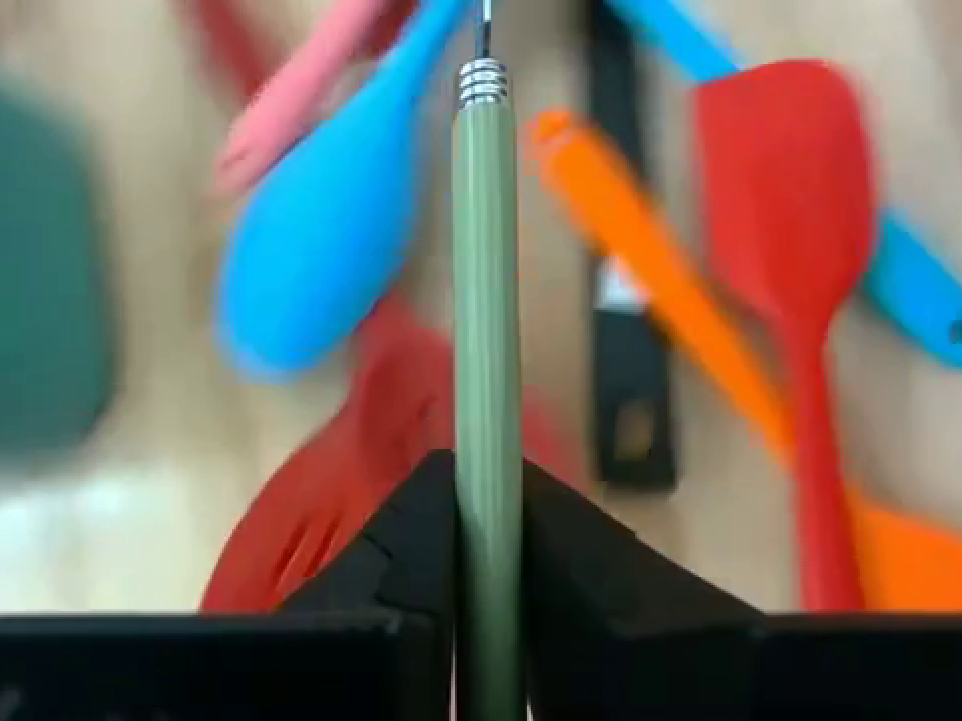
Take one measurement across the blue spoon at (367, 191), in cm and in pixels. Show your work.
Actual span ≈ 4.3 cm
Edges: (289, 152), (413, 214)
Apparent span = √((413 − 289)² + (214 − 152)²) = 139 px
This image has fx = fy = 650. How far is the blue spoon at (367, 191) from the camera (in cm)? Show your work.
Distance = focal length × actual span / apparent span = 650 × 4.3 / 139 = 20.1 cm
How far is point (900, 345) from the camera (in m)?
0.180
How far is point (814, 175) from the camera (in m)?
0.164
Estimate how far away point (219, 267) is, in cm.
25.9
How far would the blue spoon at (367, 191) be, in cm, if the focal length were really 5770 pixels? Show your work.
Distance = focal length × actual span / apparent span = 5770 × 4.3 / 139 = 178.5 cm
